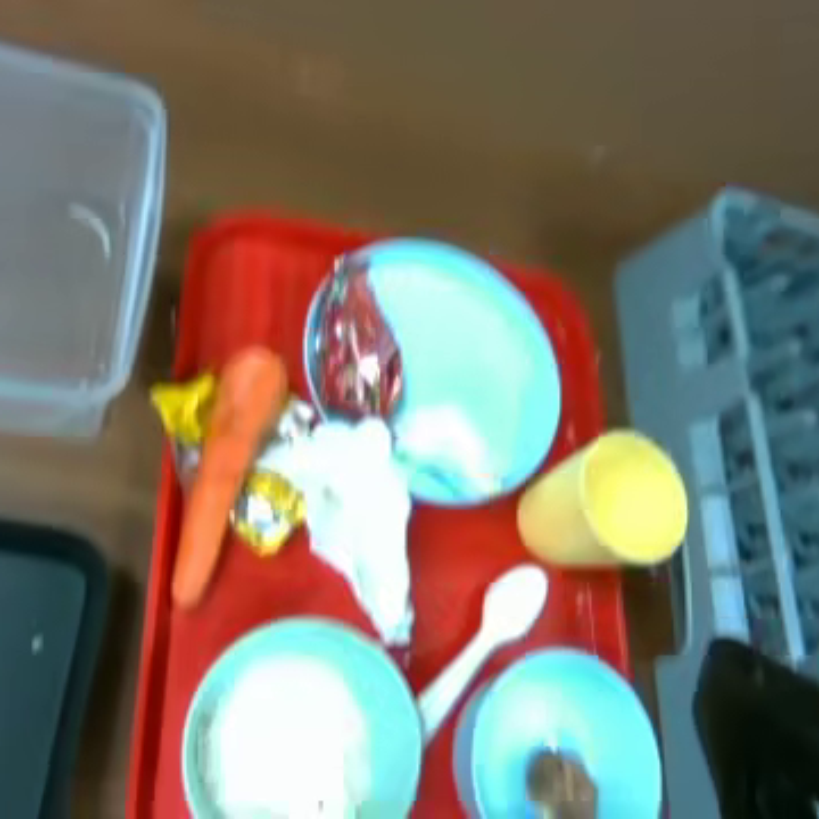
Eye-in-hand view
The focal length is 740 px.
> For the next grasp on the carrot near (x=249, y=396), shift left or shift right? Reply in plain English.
To reach the carrot near (x=249, y=396), the hand has to go left.
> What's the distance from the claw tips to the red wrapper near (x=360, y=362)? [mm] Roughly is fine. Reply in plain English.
Distance from the fingertips to the red wrapper near (x=360, y=362): 374 millimeters.
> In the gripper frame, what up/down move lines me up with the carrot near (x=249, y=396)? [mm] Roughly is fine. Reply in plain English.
In the gripper's frame, the vertical correction needed to align with the carrot near (x=249, y=396) is 103 millimeters down.
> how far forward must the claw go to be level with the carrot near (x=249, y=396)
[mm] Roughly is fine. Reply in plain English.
The forward offset of the carrot near (x=249, y=396) from the gripper's fingertips along the gripper's pointing direction is 306 millimeters.
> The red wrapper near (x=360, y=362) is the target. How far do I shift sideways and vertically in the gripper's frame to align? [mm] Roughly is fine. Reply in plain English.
To center the red wrapper near (x=360, y=362) on the tool axis, the gripper moves 10 millimeters to the right and 104 millimeters down.
